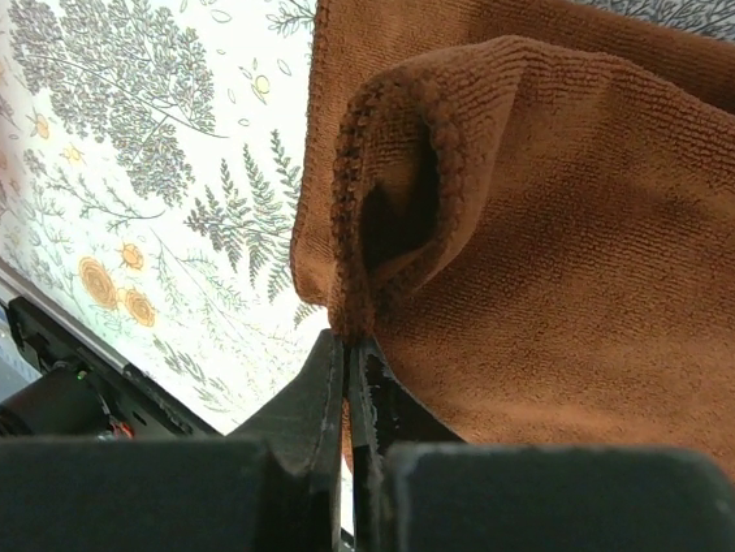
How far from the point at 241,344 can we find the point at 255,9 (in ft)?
0.583

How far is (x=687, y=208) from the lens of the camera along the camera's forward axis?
0.499 ft

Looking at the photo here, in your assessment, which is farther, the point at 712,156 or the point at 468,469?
the point at 712,156

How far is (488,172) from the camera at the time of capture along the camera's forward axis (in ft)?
0.429

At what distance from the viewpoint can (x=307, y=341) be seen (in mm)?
289

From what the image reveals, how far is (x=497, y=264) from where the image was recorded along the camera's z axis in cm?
16.8

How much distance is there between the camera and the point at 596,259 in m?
0.166

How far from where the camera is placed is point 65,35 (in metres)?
0.282

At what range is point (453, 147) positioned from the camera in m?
0.121

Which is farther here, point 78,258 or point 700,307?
point 78,258

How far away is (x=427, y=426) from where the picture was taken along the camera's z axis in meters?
0.085

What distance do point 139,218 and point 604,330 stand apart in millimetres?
253

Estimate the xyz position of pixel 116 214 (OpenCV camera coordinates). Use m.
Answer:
(-0.149, -0.037, 0.328)

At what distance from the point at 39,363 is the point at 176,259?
0.751 feet

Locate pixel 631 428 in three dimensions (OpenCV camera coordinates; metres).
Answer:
(0.090, 0.052, 0.194)

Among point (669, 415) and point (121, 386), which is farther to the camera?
point (121, 386)

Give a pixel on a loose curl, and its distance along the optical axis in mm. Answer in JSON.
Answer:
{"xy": [407, 149], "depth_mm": 124}

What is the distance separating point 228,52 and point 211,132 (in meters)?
0.039
